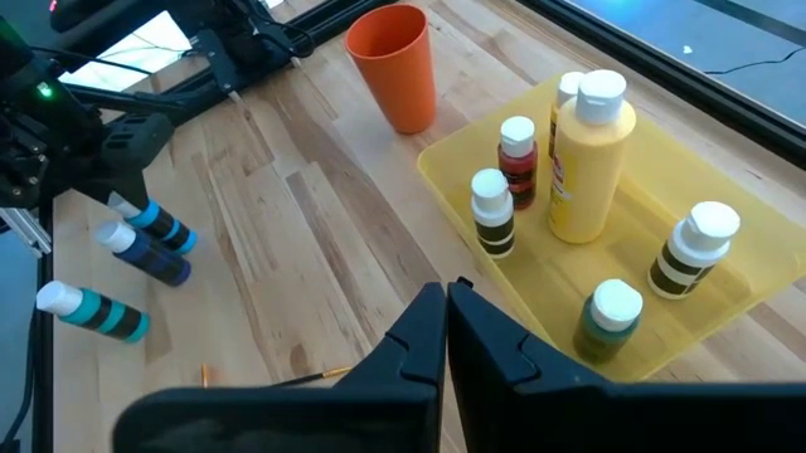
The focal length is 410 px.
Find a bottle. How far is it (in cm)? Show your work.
Pixel: (597, 117)
Endpoints: (555, 146), (621, 165)
Size in pixels = √((621 − 555)² + (165 − 146)²) = 69 px
Real size ≈ 4.6 cm
Depth = focal length × real size ÷ size in pixels = 410 × 4.6 ÷ 69 = 27.3 cm
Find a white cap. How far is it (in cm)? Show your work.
Pixel: (602, 83)
Endpoints: (596, 123), (605, 71)
Size in pixels = √((605 − 596)² + (123 − 71)²) = 53 px
Real size ≈ 3.2 cm
Depth = focal length × real size ÷ size in pixels = 410 × 3.2 ÷ 53 = 24.8 cm
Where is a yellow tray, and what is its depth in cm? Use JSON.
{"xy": [549, 274], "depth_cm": 36.5}
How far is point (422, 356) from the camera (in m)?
0.064
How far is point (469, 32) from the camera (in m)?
0.573
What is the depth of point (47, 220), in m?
0.574
